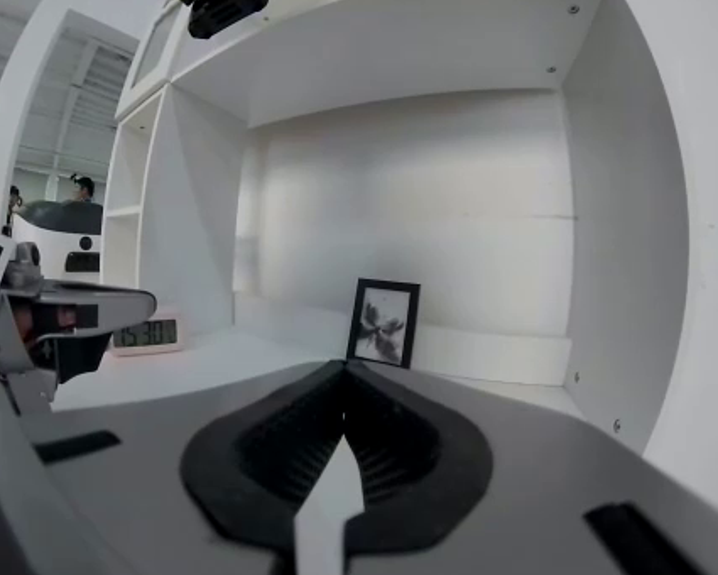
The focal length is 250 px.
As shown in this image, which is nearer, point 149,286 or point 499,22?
point 499,22

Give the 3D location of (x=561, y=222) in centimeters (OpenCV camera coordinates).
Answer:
(34.4, -9.7, 35.8)

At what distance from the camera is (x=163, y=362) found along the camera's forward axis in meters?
0.35

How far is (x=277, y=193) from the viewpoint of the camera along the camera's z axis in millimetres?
601

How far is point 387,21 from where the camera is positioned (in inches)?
9.08

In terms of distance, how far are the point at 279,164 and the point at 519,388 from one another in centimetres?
70.1

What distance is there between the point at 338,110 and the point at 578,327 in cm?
64.4

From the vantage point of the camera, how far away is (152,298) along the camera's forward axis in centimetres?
18.7

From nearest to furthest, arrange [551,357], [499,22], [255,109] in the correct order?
[499,22] < [551,357] < [255,109]

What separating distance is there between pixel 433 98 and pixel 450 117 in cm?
5.7

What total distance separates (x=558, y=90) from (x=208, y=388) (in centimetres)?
75.4

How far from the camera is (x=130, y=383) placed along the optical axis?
10.87 inches

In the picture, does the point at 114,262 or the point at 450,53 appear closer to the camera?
the point at 450,53

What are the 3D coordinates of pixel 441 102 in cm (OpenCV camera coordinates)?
(17.0, -36.0, 41.0)

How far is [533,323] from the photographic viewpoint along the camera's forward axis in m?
0.40

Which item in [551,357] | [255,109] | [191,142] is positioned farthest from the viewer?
[255,109]

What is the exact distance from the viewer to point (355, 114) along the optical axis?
1.609 ft

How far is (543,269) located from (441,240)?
0.18 metres

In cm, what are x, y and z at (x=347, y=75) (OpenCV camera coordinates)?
(-1.9, -36.9, 35.3)

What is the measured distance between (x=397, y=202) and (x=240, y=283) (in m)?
0.49

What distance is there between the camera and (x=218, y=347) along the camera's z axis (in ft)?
1.49

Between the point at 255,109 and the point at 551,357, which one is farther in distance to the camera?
the point at 255,109

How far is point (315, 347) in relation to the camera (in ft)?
1.69
